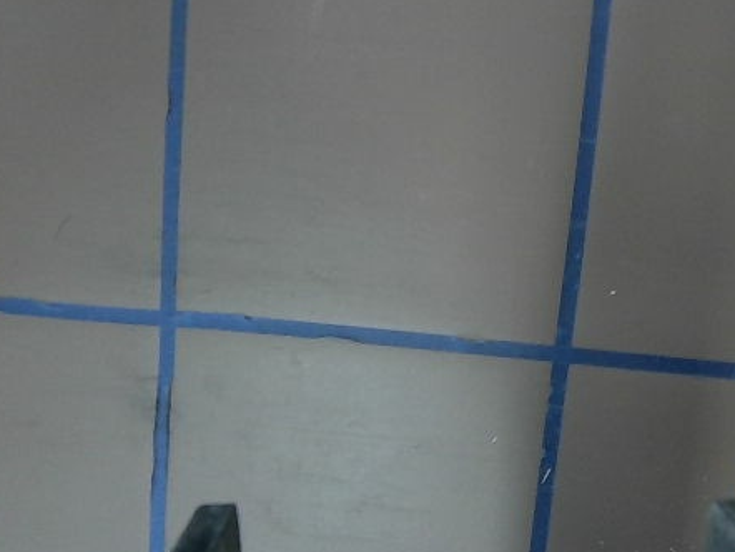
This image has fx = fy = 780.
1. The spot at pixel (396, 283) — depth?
458 millimetres
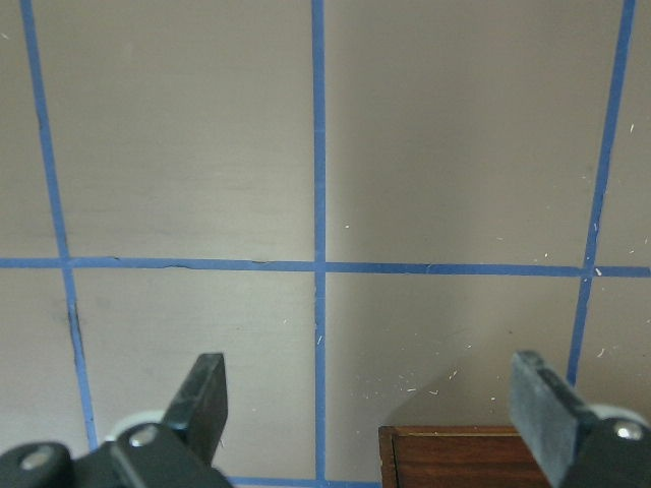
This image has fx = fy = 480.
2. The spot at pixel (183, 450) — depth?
95 millimetres
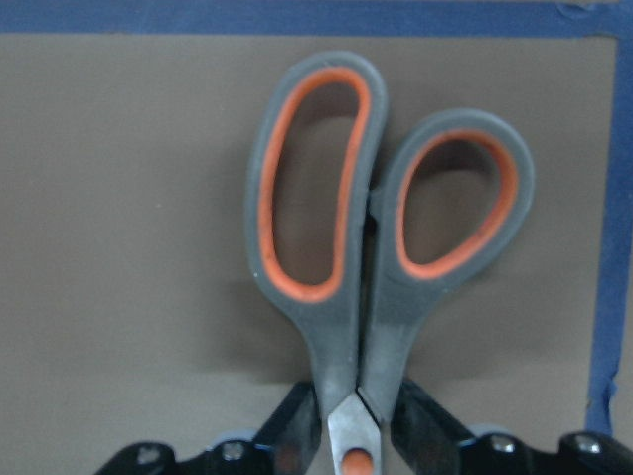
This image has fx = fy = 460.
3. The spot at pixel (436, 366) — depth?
147 millimetres
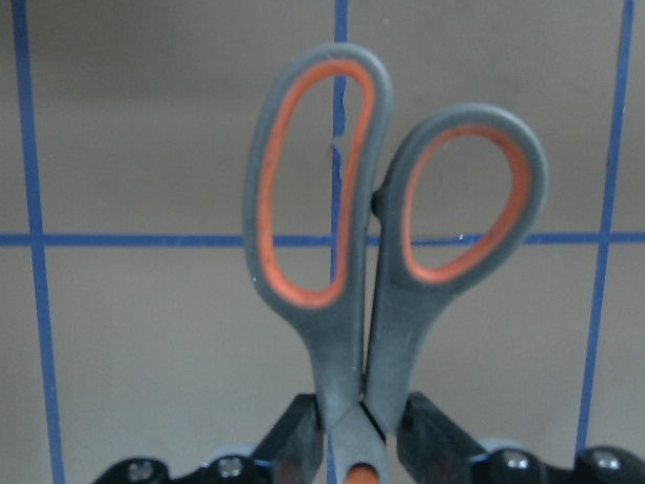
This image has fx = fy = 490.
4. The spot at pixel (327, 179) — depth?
401 millimetres
